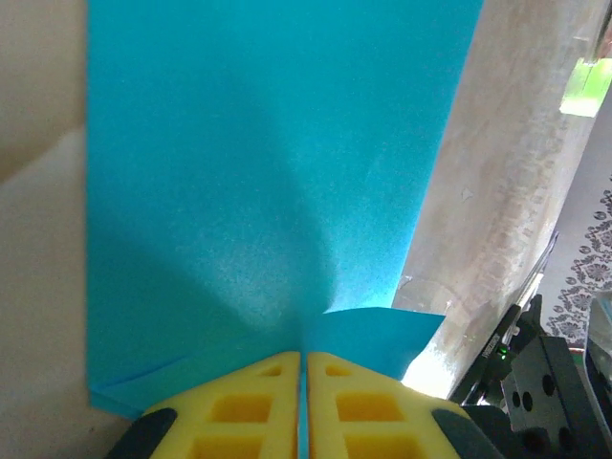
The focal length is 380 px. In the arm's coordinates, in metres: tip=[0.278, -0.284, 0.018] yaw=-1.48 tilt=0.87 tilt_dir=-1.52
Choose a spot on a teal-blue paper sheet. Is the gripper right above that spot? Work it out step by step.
Teal-blue paper sheet: pixel (264, 133)
Going straight down, the gripper lands at: (284, 357)
Offset right in the image ≈ -0.004 m
Offset up in the image ≈ 0.059 m
Image right, in the arm's axes = (cos(yaw), sin(yaw)) = (cos(-1.48), sin(-1.48)) = (0.091, -0.996)
Image up, in the arm's axes = (-sin(yaw), cos(yaw)) = (0.996, 0.091)
Move = offset right × image right + offset up × image up = -0.004 × (0.091, -0.996) + 0.059 × (0.996, 0.091) = (0.058, 0.009) m
Target = tip + move = (0.278, -0.284) + (0.058, 0.009) = (0.336, -0.275) m
Distance to move = √(0.058² + 0.009²) = 0.059 m
Lined up (within 0.02 m)? 0.059 ≥ 0.02, so no
